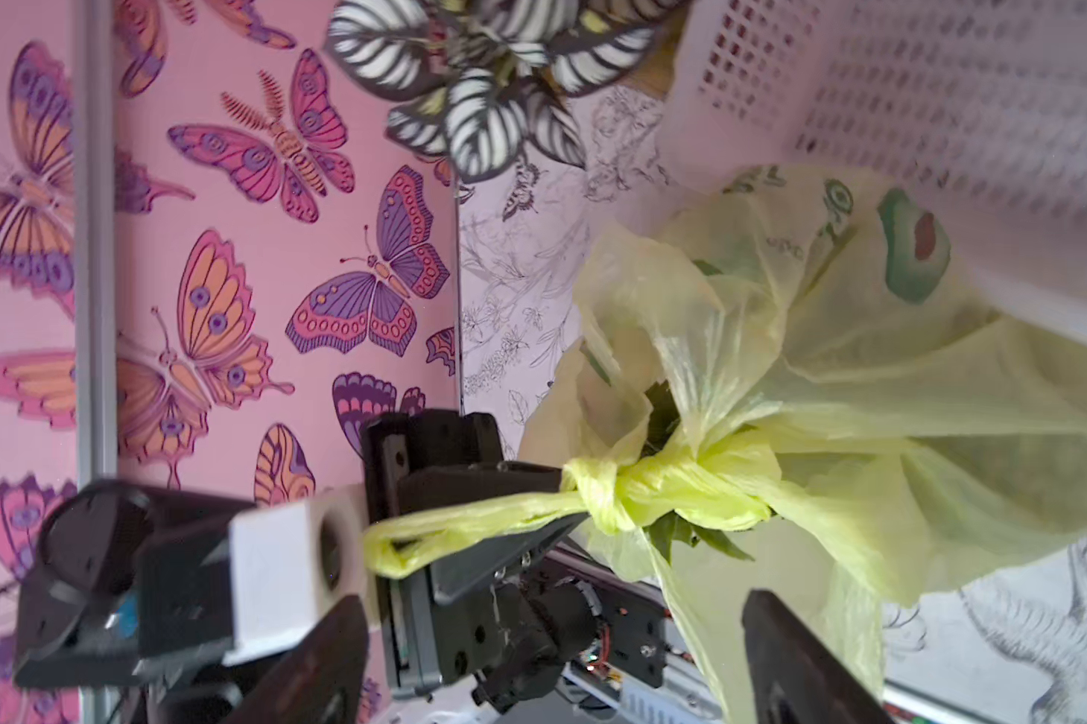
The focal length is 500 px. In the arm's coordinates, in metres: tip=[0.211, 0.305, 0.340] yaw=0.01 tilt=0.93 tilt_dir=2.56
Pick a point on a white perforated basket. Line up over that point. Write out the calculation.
White perforated basket: pixel (1021, 54)
Going straight down, the gripper lands at: (808, 499)
Error right in the picture ~ 0.032 m
Error up in the picture ~ 0.204 m
Picture right, in the arm's axes = (cos(yaw), sin(yaw)) = (cos(0.01), sin(0.01)) = (1.000, 0.010)
Picture up, in the arm's axes = (-sin(yaw), cos(yaw)) = (-0.010, 1.000)
Move = error right * picture right + error up * picture up = 0.032 * (1.000, 0.010) + 0.204 * (-0.010, 1.000) = (0.030, 0.204) m
New position = tip + move = (0.211, 0.305) + (0.030, 0.204) = (0.241, 0.509) m
Length of the move = sqrt(0.030**2 + 0.204**2) = 0.206 m
Lined up before moving (within 0.02 m)? 0.206 >= 0.02, so no
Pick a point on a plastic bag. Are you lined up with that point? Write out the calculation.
Plastic bag: pixel (807, 283)
Going straight down, the gripper lands at: (808, 499)
Error right in the picture ~ -0.008 m
Error up in the picture ~ 0.071 m
Picture right, in the arm's axes = (cos(yaw), sin(yaw)) = (cos(0.01), sin(0.01)) = (1.000, 0.010)
Picture up, in the arm's axes = (-sin(yaw), cos(yaw)) = (-0.010, 1.000)
Move = error right * picture right + error up * picture up = -0.008 * (1.000, 0.010) + 0.071 * (-0.010, 1.000) = (-0.009, 0.071) m
New position = tip + move = (0.211, 0.305) + (-0.009, 0.071) = (0.202, 0.376) m
Length of the move = sqrt((-0.009)**2 + 0.071**2) = 0.072 m
Lined up (within 0.02 m)? 0.072 >= 0.02, so no
